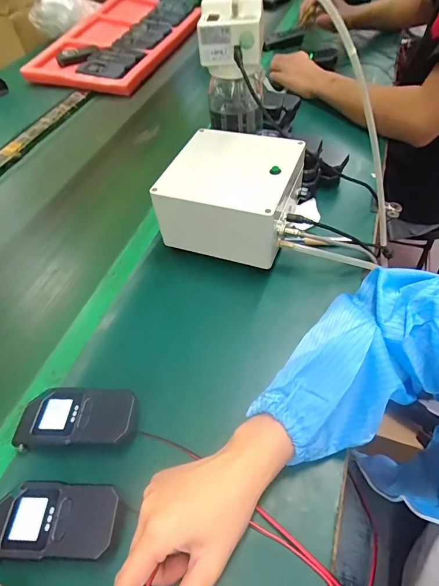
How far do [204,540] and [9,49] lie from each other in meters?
1.31

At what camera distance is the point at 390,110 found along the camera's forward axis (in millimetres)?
602

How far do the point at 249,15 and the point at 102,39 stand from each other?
732 mm

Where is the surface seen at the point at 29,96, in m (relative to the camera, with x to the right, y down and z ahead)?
(-0.470, -0.487, 0.889)

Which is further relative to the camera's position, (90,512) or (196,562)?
(90,512)

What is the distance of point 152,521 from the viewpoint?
25.9 cm

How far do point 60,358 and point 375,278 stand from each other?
36.9 cm

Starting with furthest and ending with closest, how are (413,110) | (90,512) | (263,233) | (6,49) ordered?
(6,49), (413,110), (263,233), (90,512)

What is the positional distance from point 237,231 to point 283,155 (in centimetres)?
11.8

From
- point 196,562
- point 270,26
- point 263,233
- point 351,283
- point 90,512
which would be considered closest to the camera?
point 196,562

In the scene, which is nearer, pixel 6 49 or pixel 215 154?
pixel 215 154

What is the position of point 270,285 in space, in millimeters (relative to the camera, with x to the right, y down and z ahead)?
(69, -11, 484)

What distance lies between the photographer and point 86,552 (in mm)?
286

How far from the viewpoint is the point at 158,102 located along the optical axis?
1056 millimetres

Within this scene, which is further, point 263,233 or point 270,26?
point 270,26

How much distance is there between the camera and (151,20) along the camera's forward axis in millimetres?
1096

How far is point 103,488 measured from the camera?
31.5 centimetres

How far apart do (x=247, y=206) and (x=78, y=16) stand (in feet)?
3.36

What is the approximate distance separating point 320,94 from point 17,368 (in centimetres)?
87.6

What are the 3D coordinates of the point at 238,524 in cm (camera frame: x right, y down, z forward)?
(1.4, 17.7, 27.4)

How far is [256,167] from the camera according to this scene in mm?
461

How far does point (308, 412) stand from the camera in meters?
0.30

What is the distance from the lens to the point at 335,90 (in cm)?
68.2
